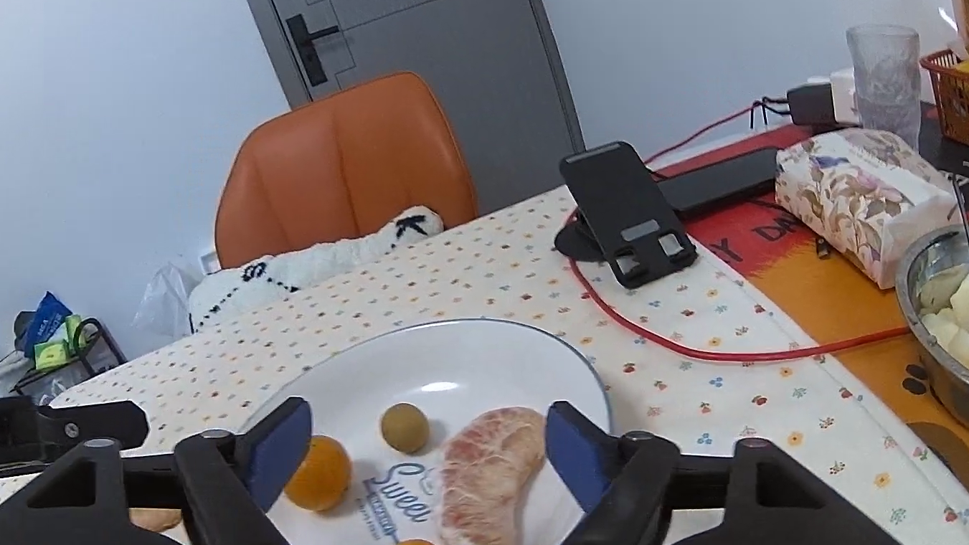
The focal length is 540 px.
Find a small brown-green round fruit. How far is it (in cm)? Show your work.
Position in the image: (404, 423)
Endpoints: (387, 410), (424, 446)
Span in pixels = √((424 - 387)² + (446 - 410)²) = 52 px
True span ≈ 2.7 cm
Distance = focal length · true span / span in pixels = 540 · 2.7 / 52 = 28.0 cm
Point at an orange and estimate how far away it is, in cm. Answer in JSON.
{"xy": [320, 482], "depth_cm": 24.6}
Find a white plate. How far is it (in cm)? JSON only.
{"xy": [460, 368], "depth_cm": 30.3}
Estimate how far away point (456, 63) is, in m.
1.633
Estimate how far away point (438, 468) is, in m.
0.233
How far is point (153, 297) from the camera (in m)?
1.516
